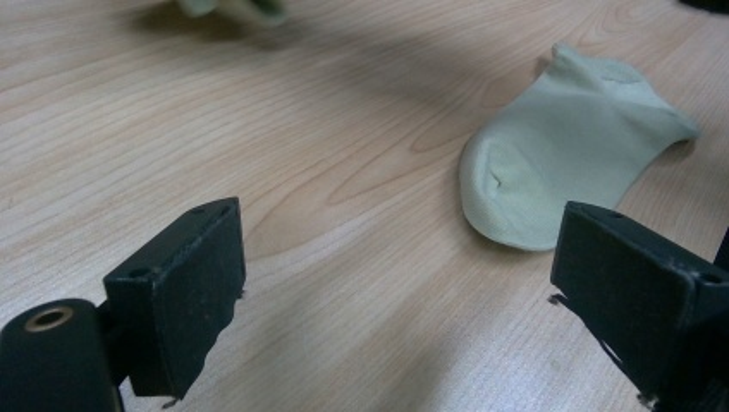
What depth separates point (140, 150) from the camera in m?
0.143

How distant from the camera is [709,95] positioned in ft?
0.852

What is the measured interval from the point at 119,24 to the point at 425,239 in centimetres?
18.3

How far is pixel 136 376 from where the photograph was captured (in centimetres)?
6.3

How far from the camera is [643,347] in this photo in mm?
67

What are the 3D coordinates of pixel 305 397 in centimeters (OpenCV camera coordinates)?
(-1.7, 5.4, 10.5)

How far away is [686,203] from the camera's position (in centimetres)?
18.6

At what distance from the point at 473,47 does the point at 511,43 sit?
0.107ft

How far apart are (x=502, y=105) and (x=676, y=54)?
0.201 m

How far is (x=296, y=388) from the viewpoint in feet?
0.345

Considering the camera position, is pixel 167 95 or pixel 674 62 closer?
pixel 167 95

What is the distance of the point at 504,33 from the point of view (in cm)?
25.6

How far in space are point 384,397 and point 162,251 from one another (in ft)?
0.249

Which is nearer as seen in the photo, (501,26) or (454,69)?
(454,69)

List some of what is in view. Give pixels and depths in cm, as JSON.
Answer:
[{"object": "sock", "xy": [568, 172], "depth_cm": 17.5}]

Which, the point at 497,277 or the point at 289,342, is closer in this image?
the point at 289,342

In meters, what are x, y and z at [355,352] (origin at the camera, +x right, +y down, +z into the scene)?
(-0.003, 0.045, 0.114)

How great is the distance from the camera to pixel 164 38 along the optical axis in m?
0.185
